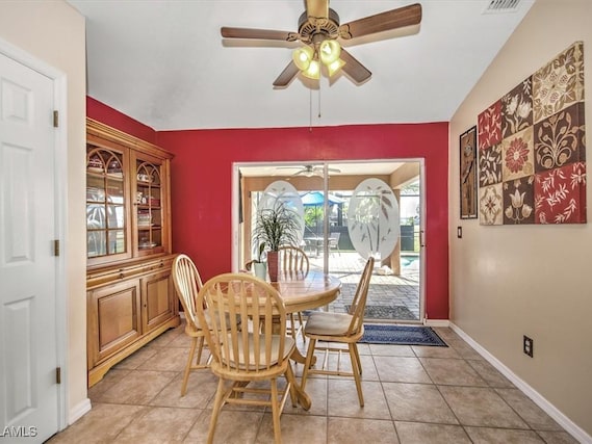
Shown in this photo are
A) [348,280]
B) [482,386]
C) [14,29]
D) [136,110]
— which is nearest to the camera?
[14,29]

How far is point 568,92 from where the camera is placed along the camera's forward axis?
1.73m

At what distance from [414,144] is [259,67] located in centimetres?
201

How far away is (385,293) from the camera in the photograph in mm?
4368

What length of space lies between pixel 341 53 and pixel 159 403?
2.68 metres

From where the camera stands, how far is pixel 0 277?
1484 millimetres

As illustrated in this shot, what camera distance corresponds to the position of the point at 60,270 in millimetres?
1775

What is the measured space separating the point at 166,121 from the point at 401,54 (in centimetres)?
273

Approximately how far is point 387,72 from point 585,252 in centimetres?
213

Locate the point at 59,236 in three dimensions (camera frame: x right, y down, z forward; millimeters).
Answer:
(-1416, 87, 1772)

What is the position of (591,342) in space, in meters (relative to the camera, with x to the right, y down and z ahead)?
(1.62, 0.66, 1.60)

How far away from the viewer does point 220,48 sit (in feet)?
8.34

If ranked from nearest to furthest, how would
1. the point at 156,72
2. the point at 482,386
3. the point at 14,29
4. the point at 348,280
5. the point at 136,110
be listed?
the point at 14,29, the point at 482,386, the point at 156,72, the point at 136,110, the point at 348,280

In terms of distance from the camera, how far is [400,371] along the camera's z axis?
8.07 ft

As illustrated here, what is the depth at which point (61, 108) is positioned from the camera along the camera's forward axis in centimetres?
178

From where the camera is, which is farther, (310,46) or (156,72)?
(156,72)

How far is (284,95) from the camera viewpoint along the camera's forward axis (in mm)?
3178

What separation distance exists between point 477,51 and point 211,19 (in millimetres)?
2207

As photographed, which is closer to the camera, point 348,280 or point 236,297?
point 236,297

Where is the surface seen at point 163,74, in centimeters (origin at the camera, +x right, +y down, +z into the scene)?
(-125, -140, 278)

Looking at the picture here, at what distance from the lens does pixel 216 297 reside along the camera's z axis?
1.60m

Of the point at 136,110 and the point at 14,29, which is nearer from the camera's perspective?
the point at 14,29

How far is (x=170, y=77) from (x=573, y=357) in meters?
3.78
